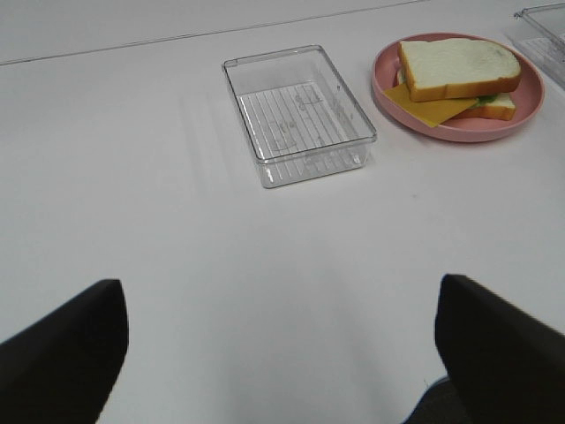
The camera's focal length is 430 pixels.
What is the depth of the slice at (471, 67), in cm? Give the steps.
Actual size: about 13.4 cm
Edge pixels: (405, 71), (519, 65)
Size in the image = sqrt((519 - 405)^2 + (71 - 65)^2) = 114 px
Distance from the camera = focal length * actual size / size in the image = 430 * 13.4 / 114 = 50.5 cm
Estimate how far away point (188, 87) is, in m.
0.598
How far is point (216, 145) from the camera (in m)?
0.523
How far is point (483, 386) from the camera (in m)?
0.099
